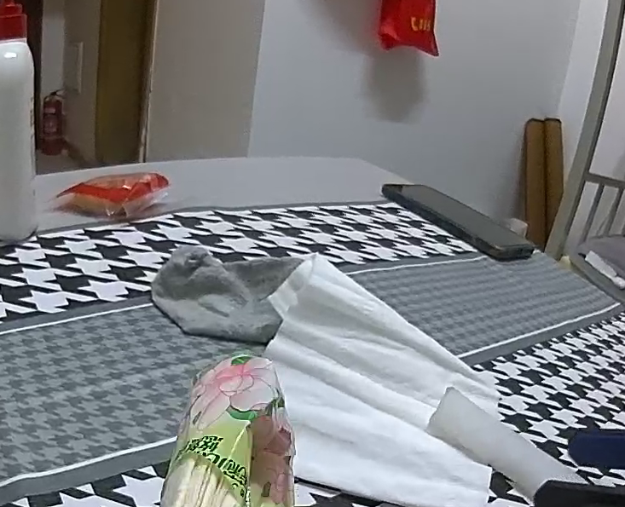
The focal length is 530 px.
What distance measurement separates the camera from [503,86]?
1.996 metres

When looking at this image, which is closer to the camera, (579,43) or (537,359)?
(537,359)

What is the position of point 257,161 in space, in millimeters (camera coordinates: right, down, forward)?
(-62, -109, 613)

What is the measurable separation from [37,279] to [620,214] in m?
1.945

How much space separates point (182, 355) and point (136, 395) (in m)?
0.038

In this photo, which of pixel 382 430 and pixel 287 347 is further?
pixel 287 347

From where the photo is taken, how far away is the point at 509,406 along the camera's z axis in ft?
0.859

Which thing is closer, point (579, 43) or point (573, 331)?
point (573, 331)

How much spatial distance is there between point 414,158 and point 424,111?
177 millimetres

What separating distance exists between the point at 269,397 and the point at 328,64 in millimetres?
1513

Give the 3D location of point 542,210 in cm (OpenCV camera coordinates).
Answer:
(107.4, -24.9, 230.1)

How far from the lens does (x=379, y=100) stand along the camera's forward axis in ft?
5.478

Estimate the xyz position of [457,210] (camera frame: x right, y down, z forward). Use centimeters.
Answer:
(15.3, -5.0, 54.3)

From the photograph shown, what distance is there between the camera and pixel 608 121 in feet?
6.809

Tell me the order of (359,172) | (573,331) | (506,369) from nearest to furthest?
(506,369), (573,331), (359,172)

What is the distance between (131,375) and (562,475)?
208 mm

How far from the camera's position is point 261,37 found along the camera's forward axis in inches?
53.49

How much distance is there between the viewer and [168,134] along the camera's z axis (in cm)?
192.8

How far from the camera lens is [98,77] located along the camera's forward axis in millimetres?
2591

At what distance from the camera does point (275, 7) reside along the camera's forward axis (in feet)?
4.396

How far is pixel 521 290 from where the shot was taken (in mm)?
417

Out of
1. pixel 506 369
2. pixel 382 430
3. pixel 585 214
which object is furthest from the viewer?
pixel 585 214

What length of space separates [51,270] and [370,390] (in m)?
0.210
